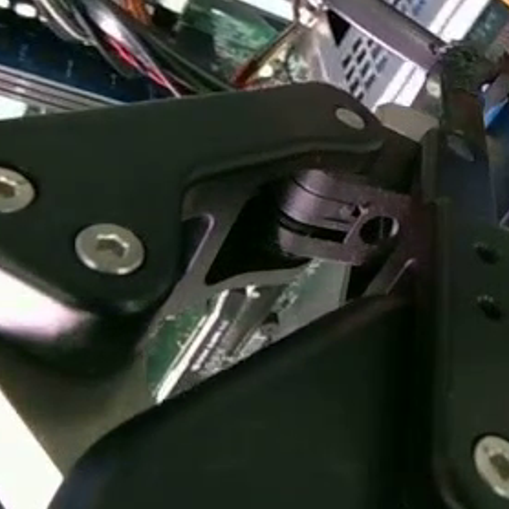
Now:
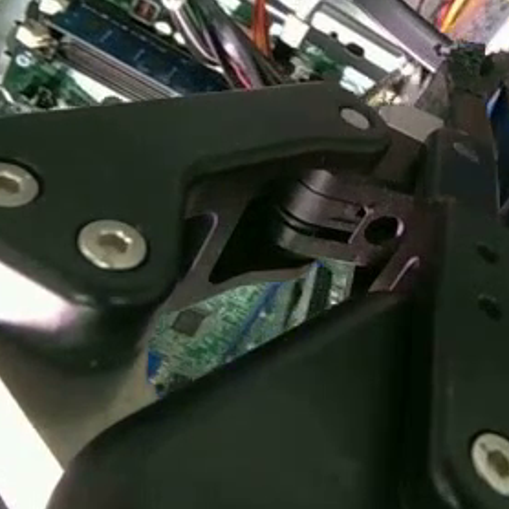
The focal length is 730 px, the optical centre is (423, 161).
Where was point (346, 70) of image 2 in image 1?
[219, 16]
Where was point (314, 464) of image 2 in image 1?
on the gripper
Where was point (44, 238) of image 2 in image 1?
on the gripper
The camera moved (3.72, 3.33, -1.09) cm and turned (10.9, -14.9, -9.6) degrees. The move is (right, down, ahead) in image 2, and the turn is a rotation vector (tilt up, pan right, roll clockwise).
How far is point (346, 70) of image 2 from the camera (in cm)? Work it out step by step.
In image 1: (219, 16)
Lens distortion: small
Without the rotation = (219, 16) rotated by (-10.9, 14.9, 9.6) degrees = (430, 145)
Shift in x = 430 - 346 = 84 px
Pixels from centre = 430 - 423 = 7 px
Depth = (focal length * move right - pixels from centre * move ahead) / shift = (730 * 3.72 - 7 * (-1.09)) / 84 = (2715.6 - (-7.63)) / 84 = 2723.23 / 84 = 32.4 cm
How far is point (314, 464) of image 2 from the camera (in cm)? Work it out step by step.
In image 1: it moves with the camera, so can't triangulate
Depth by eye: about 6.3 cm
